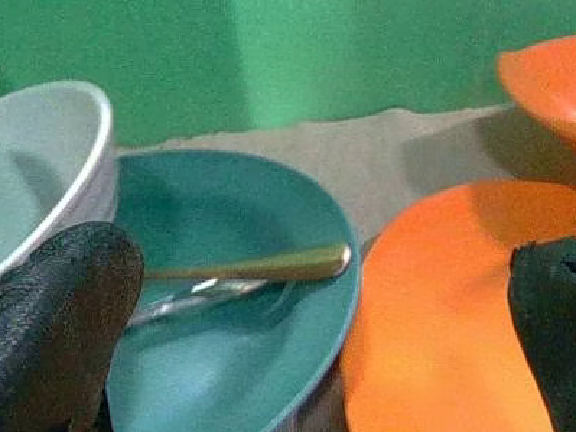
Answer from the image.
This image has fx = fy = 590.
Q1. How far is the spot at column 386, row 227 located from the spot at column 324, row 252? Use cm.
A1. I'd say 3.9 cm.

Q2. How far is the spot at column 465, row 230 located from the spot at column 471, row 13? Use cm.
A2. I'd say 19.3 cm.

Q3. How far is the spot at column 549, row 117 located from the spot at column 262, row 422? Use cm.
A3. I'd say 19.3 cm.

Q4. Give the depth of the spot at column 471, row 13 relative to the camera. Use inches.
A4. I'd say 15.6 in.

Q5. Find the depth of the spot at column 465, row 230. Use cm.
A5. About 27.2 cm.

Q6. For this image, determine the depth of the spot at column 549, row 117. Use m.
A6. Roughly 0.270 m from the viewpoint.

